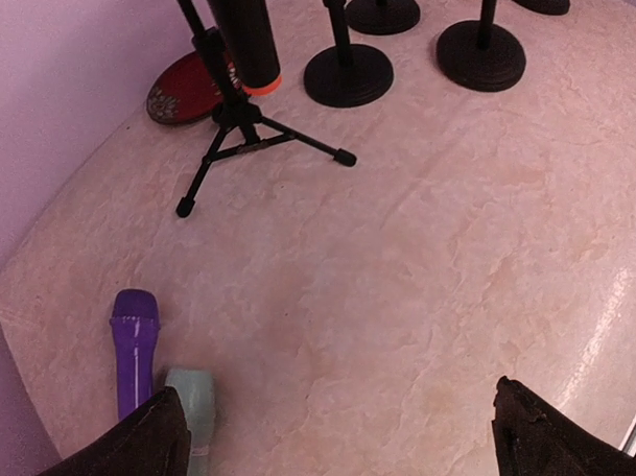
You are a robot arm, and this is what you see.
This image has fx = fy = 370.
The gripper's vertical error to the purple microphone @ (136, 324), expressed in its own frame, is 0.11 m down.
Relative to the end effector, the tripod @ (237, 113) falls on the left.
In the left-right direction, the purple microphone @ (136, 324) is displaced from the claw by 0.17 m to the left.
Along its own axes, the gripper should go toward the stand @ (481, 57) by 0.18 m to the right and 0.10 m up.
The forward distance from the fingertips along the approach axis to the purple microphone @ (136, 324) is 0.15 m.
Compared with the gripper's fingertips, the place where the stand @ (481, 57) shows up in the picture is higher.
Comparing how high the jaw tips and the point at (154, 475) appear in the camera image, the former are higher.
